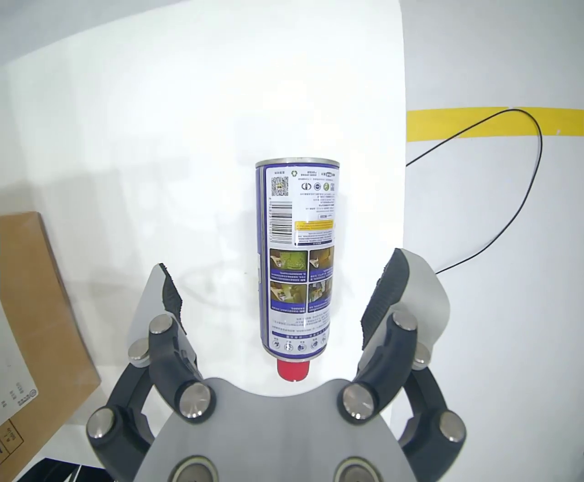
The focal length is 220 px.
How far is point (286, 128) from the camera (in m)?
0.203
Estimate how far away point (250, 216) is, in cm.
21.8
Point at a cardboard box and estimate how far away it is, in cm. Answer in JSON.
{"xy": [64, 377], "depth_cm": 23.8}
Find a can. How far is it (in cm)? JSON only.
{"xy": [294, 190], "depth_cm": 14.7}
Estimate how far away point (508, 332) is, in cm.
88.1
